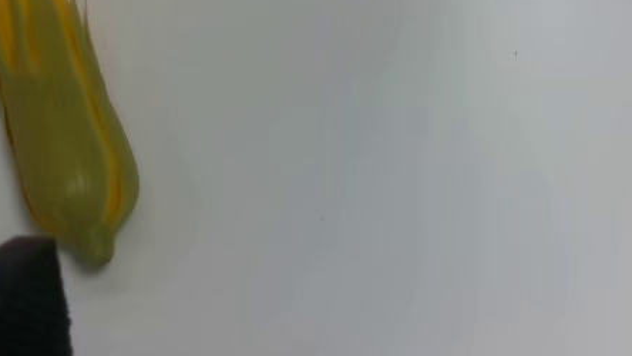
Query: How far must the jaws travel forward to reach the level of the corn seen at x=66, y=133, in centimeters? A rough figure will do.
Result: 26 cm
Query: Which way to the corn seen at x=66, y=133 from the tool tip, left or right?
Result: left
